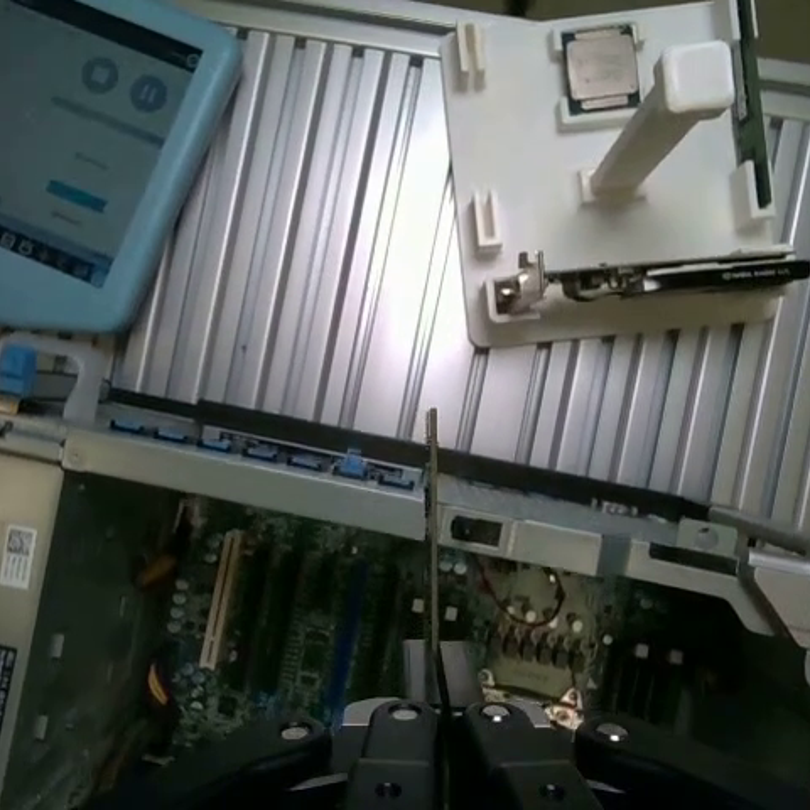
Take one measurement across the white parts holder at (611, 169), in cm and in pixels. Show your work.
Physical size ≈ 18.4 cm
Edges: (454, 187), (739, 160)
Apparent size = √((739 − 454)² + (187 − 160)²) = 286 px
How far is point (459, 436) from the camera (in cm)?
43.6
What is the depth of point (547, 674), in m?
0.413
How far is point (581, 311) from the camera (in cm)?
41.9
